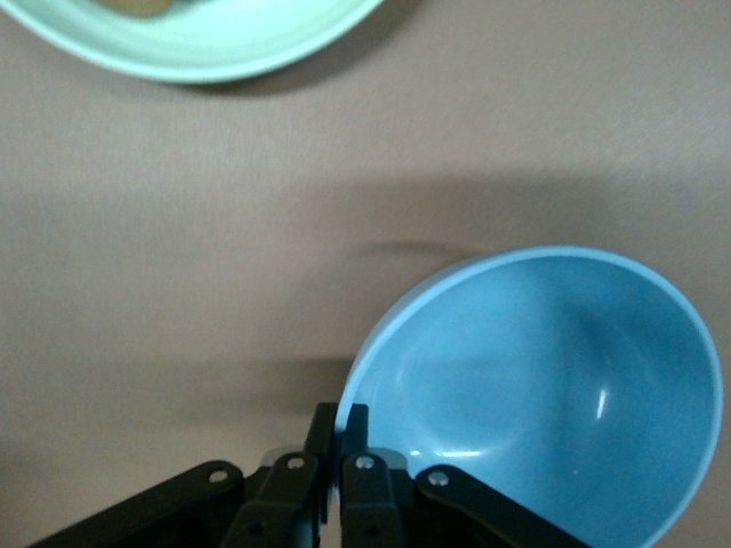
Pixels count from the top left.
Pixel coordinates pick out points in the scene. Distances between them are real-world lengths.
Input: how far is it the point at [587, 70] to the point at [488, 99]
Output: ~4.1 centimetres.
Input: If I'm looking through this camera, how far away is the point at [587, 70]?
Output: ~17.8 centimetres.
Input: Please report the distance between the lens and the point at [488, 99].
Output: ~18.1 centimetres.
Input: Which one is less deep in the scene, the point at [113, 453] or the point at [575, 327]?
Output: The point at [575, 327].
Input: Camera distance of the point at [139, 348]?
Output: ~20.7 centimetres.
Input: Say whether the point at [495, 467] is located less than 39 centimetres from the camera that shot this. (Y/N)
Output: Y.
